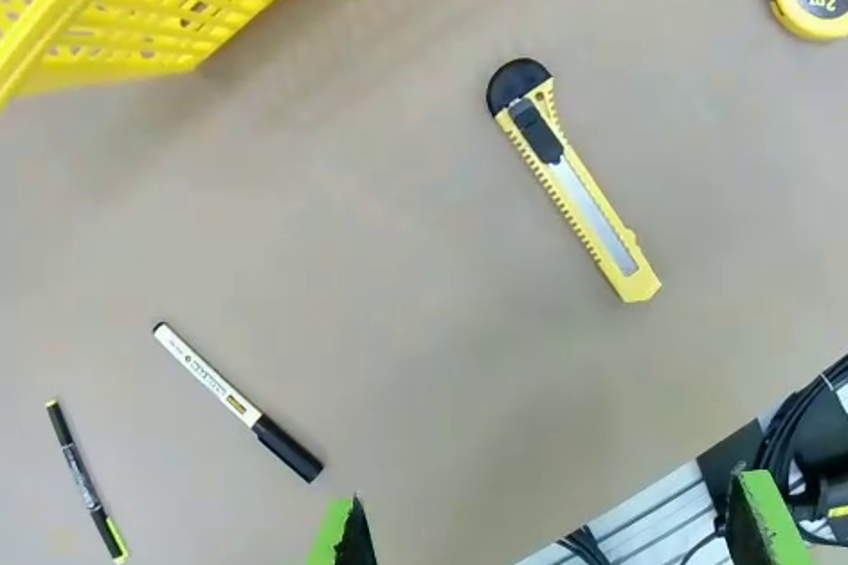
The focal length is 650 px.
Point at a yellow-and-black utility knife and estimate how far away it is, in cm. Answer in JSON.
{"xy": [521, 89], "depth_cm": 32.9}
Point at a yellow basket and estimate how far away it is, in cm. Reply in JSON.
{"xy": [144, 4], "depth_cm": 21.2}
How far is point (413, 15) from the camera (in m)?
0.330
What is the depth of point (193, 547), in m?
0.405
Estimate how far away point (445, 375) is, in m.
0.369
